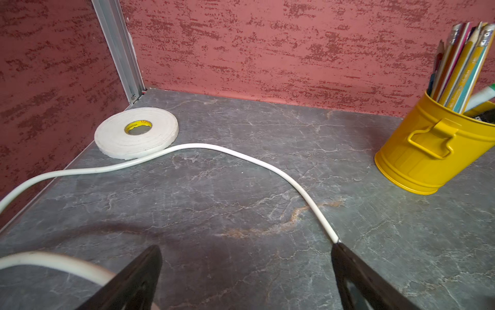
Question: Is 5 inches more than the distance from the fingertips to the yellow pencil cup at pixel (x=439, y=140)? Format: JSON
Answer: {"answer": false}

